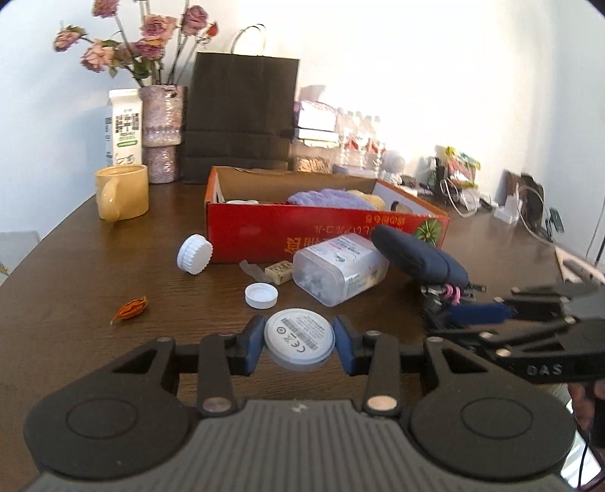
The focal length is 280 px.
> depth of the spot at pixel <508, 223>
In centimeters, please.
74.0 cm
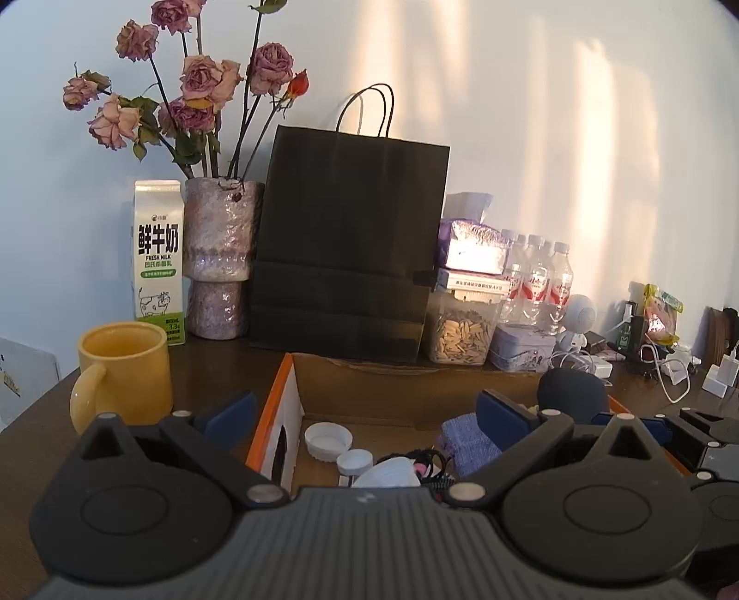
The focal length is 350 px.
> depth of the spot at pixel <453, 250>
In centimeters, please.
46.4 cm
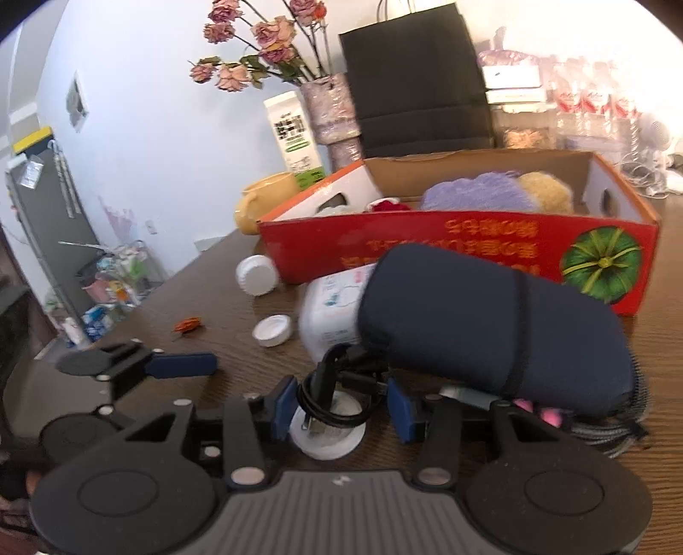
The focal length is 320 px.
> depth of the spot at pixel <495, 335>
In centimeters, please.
11.4 cm
